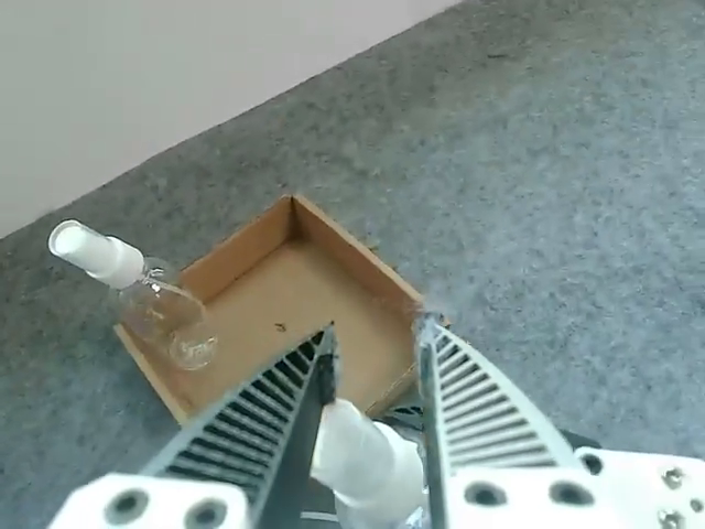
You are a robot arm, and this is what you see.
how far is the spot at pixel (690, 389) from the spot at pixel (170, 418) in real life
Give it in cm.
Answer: roughly 32.9 cm
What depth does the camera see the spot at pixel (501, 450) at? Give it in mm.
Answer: Maybe 85 mm.
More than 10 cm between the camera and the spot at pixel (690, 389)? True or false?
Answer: true
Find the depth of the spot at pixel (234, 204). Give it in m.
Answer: The camera is 0.420 m from the spot at pixel (234, 204).
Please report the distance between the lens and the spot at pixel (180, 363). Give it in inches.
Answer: 13.5 in.
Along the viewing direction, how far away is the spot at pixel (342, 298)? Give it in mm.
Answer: Around 361 mm.
